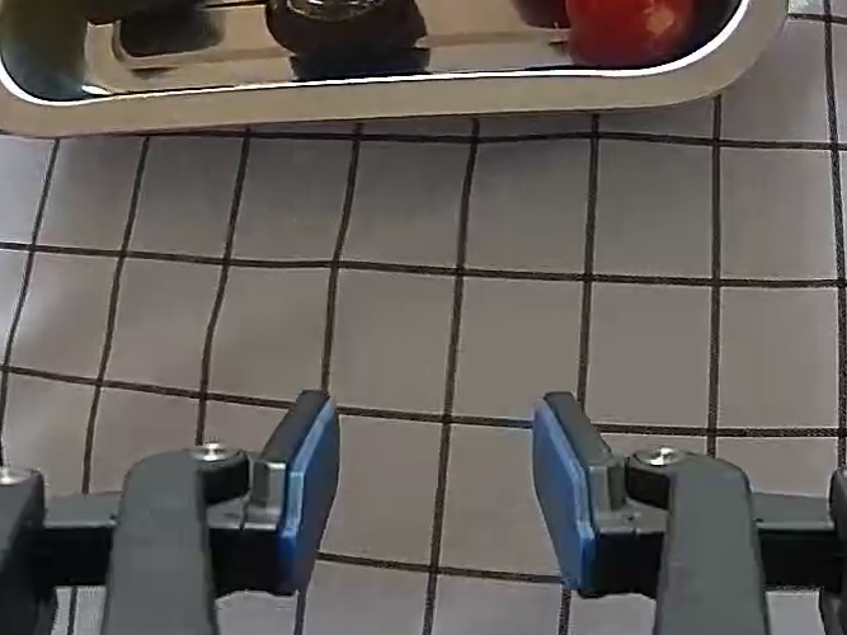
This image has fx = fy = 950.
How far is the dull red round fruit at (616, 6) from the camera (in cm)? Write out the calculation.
Actual size ≈ 3.6 cm
Edges: (565, 6), (692, 6)
Size in the image = 692 − 565 = 127 px
Distance = focal length × actual size ÷ size in the image = 950 × 3.6 ÷ 127 = 26.9 cm
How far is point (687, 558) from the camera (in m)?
0.075
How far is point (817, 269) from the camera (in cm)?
24.9
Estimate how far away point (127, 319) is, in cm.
27.9
